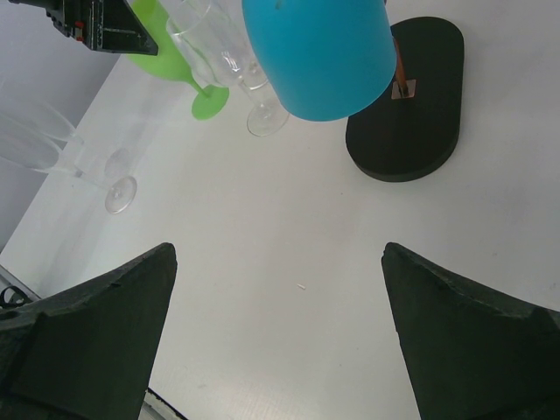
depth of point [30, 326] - 6.6 centimetres.
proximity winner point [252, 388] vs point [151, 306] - Point [151, 306].
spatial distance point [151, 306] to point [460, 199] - 30.8 centimetres.
